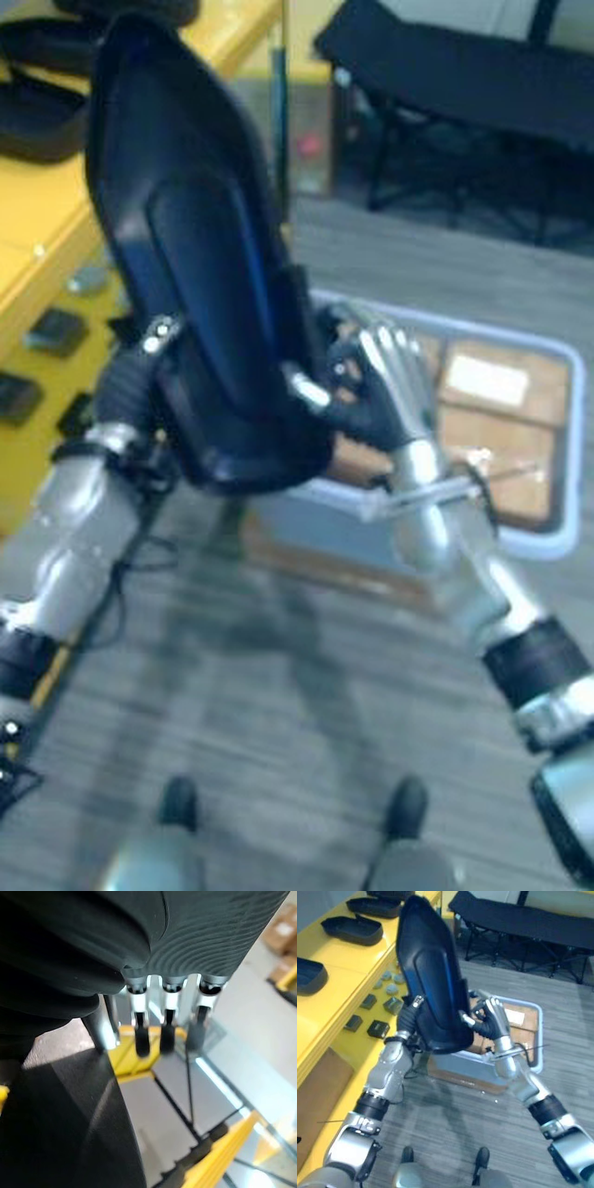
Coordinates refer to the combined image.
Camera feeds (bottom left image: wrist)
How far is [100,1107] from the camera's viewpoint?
0.077 m

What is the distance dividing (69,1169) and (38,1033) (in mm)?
52

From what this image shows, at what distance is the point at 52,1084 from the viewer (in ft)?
0.236

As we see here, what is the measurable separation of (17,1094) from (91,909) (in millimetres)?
62

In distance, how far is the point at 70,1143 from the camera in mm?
62

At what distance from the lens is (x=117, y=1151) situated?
0.225ft

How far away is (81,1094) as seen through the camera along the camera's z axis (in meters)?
0.076

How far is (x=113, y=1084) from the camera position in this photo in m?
0.092

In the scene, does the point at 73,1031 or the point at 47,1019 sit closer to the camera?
the point at 47,1019

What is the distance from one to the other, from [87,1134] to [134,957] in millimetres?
66

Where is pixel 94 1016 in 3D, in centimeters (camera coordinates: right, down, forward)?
(-2.9, -1.2, 10.0)

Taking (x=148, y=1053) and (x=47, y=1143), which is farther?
(x=148, y=1053)

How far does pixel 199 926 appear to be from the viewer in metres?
0.065

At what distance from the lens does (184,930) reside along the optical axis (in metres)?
0.067

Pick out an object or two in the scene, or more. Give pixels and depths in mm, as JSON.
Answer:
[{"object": "housing", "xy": [54, 1126], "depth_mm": 61}]

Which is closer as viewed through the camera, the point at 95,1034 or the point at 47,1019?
the point at 47,1019

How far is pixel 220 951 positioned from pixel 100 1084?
76 millimetres

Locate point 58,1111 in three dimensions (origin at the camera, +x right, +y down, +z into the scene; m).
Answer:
(-0.032, 0.026, 0.065)
